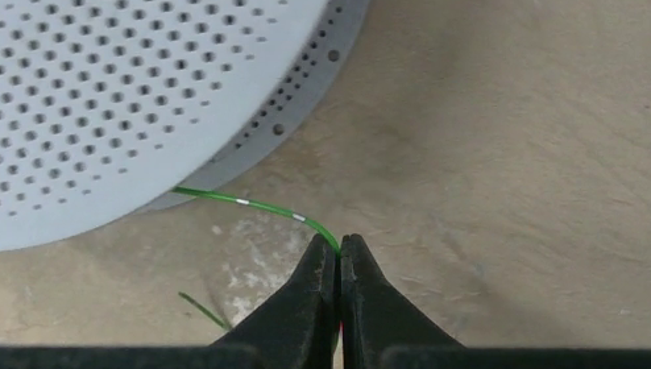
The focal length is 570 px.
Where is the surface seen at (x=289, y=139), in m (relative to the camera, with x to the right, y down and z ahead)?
(-0.012, -0.015, 0.192)

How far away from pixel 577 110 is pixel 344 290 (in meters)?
0.108

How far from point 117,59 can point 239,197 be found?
0.077 metres

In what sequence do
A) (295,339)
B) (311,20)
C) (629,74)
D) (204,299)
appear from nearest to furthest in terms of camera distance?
(295,339)
(311,20)
(629,74)
(204,299)

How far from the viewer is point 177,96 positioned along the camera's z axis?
0.414ft

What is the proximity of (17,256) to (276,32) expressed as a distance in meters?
0.151

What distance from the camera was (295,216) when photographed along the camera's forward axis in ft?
0.624

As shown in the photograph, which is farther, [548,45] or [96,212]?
[548,45]

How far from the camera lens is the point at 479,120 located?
0.179m

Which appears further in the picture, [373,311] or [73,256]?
[73,256]

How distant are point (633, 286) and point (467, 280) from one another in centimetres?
4.9

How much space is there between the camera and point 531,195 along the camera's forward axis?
0.575 ft

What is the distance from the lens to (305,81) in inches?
7.48

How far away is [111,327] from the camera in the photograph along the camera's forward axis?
0.206 m

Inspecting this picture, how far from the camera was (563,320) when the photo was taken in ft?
0.568

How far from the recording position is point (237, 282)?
0.642 ft

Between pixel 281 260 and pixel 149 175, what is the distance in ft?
0.243

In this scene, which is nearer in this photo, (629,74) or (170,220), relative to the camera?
(629,74)

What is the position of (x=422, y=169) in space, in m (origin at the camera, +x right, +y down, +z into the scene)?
(0.031, -0.005, 0.182)

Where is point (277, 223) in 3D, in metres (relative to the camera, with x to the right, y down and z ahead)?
(-0.016, 0.013, 0.193)

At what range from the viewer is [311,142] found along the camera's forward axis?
0.190 meters

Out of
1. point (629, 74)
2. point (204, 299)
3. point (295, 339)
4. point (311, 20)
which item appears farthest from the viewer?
point (204, 299)

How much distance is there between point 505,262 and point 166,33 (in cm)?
11.9
